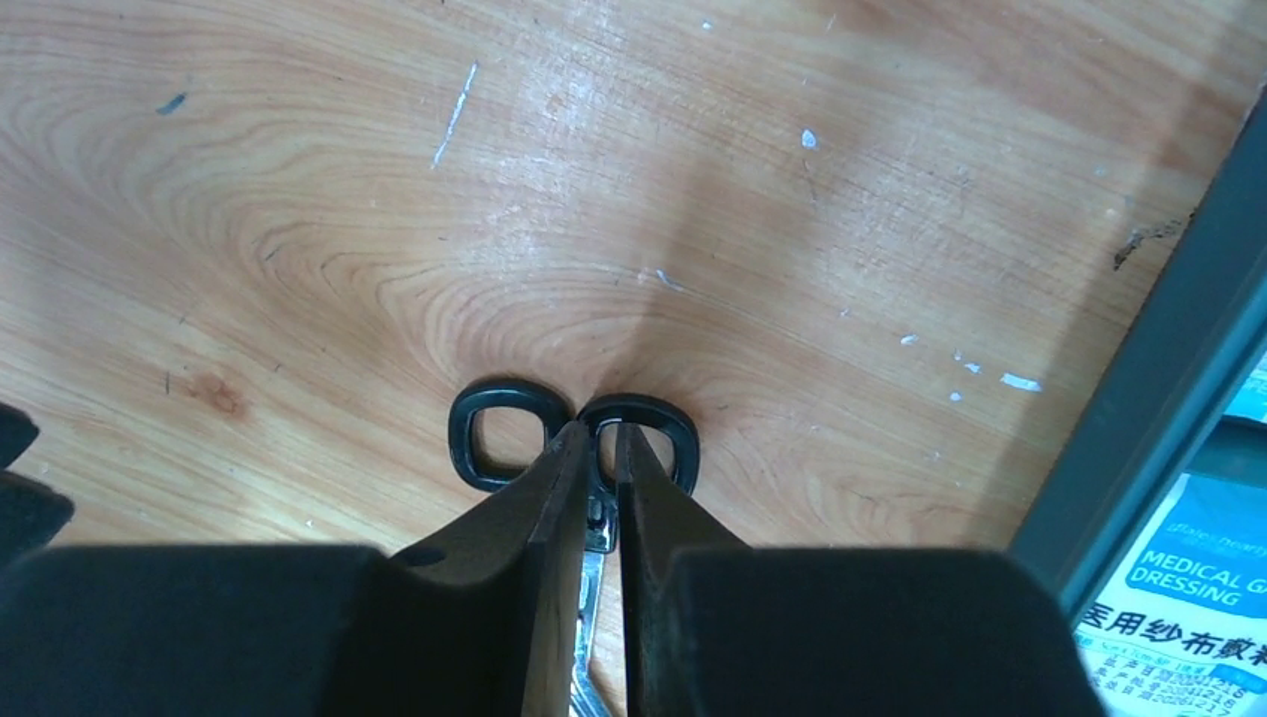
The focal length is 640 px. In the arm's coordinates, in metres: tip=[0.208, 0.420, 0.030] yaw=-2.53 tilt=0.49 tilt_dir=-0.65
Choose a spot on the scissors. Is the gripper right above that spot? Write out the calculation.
Scissors: at (520, 395)
Where the gripper would land: (606, 426)
Error right in the image ≈ -0.021 m
Error up in the image ≈ 0.007 m
Image right, in the arm's axes = (cos(yaw), sin(yaw)) = (cos(-2.53), sin(-2.53)) = (-0.819, -0.574)
Image up, in the arm's axes = (-sin(yaw), cos(yaw)) = (0.574, -0.819)
Move = error right · image right + error up · image up = -0.021 · (-0.819, -0.574) + 0.007 · (0.574, -0.819) = (0.021, 0.006) m
Goal = tip + move = (0.208, 0.420) + (0.021, 0.006) = (0.229, 0.426) m
Length of the move = √(0.021² + 0.006²) = 0.022 m
Lined up (within 0.02 m)? 0.022 ≥ 0.02, so no
